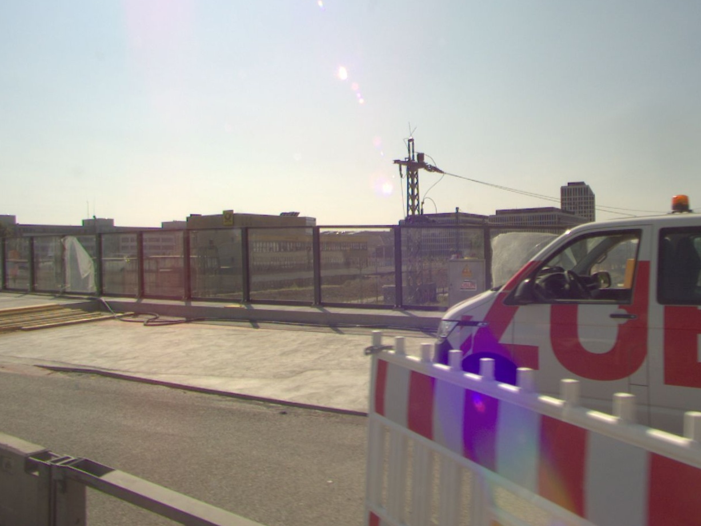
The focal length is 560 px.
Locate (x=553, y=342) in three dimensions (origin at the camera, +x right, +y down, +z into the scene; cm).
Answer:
(169, 63, 451)

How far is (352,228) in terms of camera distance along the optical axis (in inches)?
509

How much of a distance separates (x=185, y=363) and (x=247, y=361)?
3.01ft

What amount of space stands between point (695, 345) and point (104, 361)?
8394 millimetres

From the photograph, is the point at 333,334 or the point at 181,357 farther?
the point at 333,334

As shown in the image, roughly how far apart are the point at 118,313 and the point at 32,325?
2.14m

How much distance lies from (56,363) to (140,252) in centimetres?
755

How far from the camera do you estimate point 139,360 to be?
924 cm

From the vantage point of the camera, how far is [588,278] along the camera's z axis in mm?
5674

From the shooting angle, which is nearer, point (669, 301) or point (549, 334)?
point (669, 301)

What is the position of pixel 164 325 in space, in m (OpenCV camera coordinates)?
(-4.00, 1.30, 12.92)

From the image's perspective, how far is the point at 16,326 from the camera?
43.0 feet

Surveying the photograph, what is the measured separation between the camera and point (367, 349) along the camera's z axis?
375 inches

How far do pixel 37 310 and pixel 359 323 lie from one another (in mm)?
8283

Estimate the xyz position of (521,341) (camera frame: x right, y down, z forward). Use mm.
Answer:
(1476, 649, 4696)

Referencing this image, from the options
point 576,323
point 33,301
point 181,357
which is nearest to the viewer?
point 576,323

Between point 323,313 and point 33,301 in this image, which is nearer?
point 323,313

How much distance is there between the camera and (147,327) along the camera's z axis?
1261 centimetres

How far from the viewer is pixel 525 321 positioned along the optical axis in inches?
185

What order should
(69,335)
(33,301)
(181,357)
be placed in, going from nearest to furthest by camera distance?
(181,357) < (69,335) < (33,301)

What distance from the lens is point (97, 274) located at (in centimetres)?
1806

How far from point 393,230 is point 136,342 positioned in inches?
219

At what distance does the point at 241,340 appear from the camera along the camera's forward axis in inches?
420
